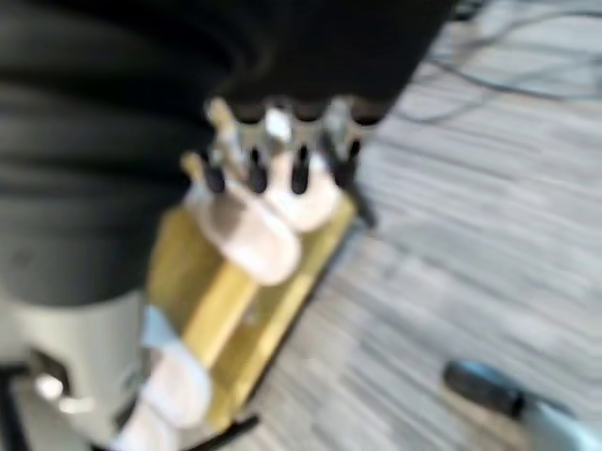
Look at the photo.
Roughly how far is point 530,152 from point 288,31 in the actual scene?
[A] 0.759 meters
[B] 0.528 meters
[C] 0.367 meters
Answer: A
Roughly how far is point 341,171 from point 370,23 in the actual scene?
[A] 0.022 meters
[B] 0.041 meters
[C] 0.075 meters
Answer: C
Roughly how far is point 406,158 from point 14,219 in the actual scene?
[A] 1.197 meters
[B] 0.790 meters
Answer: B
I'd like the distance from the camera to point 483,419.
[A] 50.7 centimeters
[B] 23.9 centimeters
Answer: A
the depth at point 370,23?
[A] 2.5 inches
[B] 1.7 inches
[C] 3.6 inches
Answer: A
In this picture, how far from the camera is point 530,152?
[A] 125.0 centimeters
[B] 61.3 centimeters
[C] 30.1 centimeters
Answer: B
